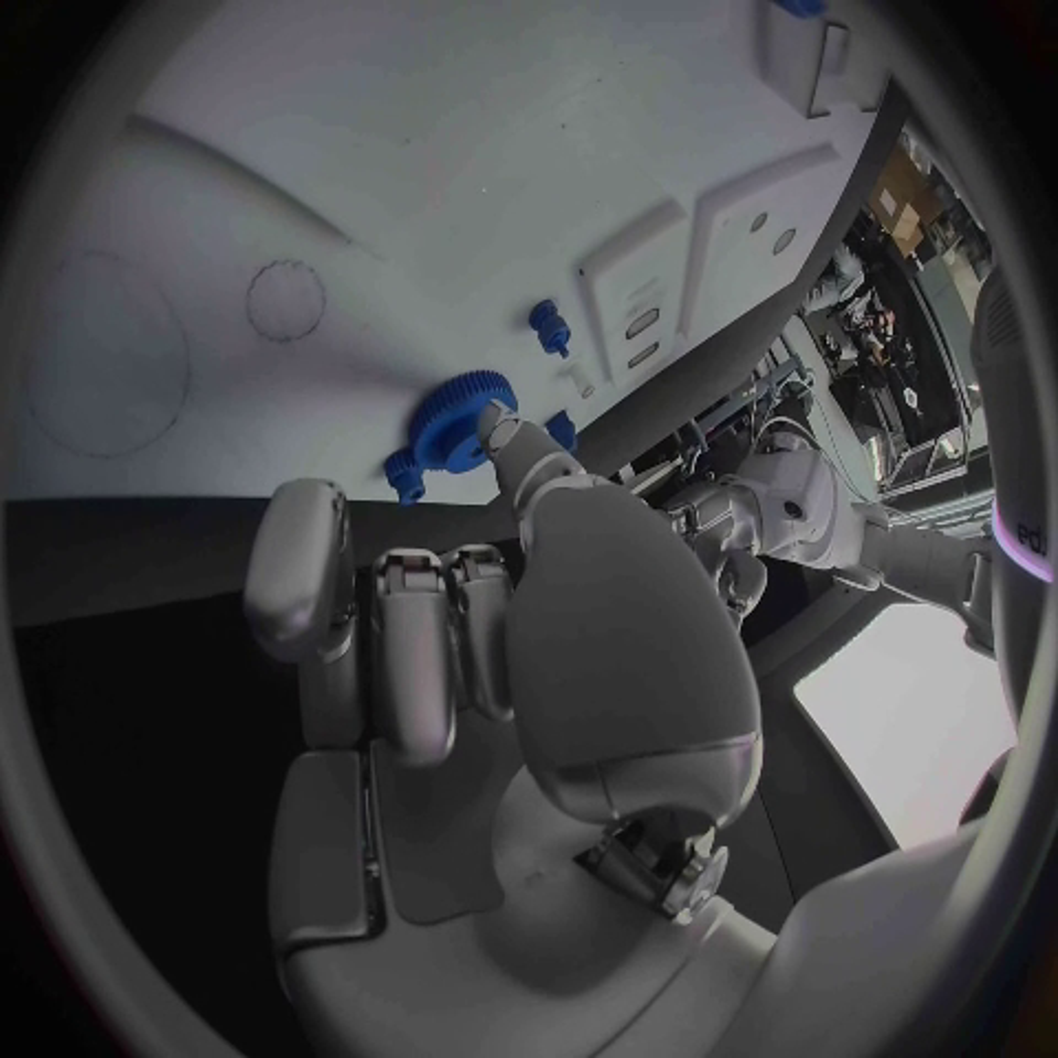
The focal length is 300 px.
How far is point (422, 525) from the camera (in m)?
0.280
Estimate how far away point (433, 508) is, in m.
0.259
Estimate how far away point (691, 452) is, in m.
1.304
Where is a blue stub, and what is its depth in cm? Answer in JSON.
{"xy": [552, 331], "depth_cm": 11.4}
